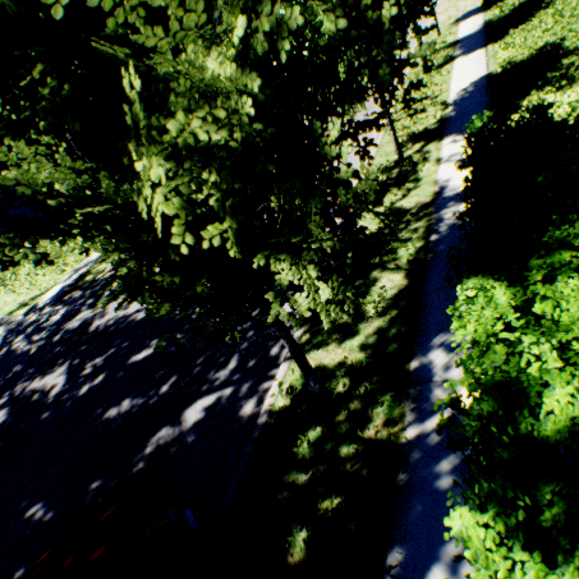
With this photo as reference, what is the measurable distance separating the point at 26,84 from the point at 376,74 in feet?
25.3

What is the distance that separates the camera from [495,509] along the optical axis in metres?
2.11

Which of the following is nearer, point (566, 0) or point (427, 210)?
point (427, 210)

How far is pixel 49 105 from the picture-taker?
2.82 m

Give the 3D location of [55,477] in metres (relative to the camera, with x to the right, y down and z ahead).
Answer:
(-3.89, 3.15, 7.00)

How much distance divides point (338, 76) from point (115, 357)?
8580 mm

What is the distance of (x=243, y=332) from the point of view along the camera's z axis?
7.86m

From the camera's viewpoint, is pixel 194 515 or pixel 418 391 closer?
pixel 194 515

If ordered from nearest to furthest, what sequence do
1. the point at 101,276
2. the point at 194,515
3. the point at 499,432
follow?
the point at 499,432 < the point at 194,515 < the point at 101,276

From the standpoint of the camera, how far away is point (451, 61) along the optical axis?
52.5 feet

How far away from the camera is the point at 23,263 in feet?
66.5

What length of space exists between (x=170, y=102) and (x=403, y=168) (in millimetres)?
8970

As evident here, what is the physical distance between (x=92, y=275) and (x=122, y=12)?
14591mm

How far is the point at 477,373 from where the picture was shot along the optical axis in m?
2.83

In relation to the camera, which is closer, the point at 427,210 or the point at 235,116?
the point at 235,116

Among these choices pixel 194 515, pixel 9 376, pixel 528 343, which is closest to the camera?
pixel 528 343

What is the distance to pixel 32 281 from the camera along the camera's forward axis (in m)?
17.6

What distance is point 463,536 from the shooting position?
2213 mm

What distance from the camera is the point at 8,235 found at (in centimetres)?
328

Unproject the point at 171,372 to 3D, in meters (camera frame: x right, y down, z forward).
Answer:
(-2.21, 1.59, 7.90)

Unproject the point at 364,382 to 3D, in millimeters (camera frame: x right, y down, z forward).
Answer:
(1023, 1247, 5396)

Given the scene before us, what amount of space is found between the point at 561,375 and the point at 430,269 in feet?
13.9

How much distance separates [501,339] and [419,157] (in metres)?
7.96
